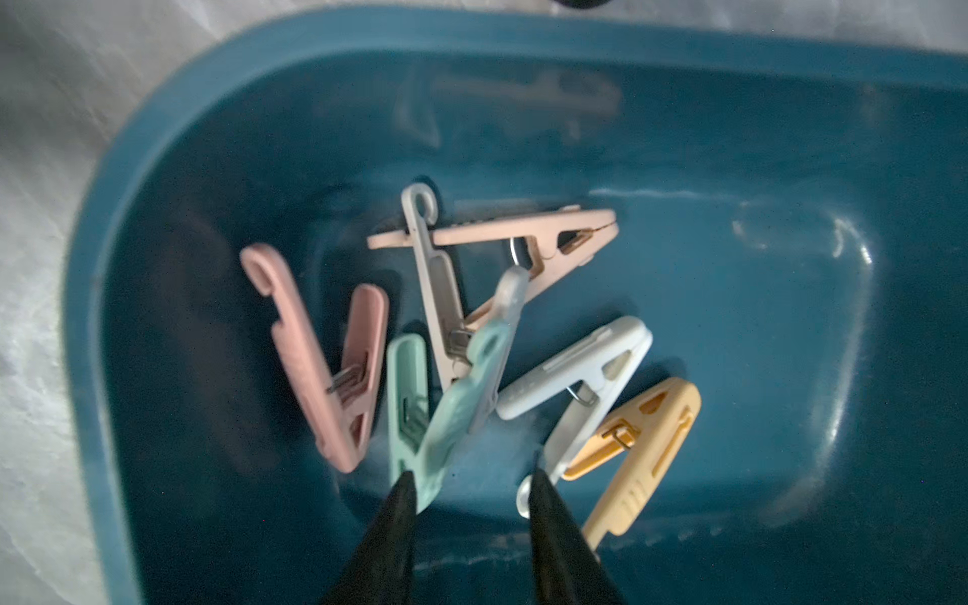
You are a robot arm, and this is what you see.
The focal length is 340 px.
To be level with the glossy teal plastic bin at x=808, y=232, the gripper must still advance 0.067 m.
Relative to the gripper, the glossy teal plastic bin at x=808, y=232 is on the right.
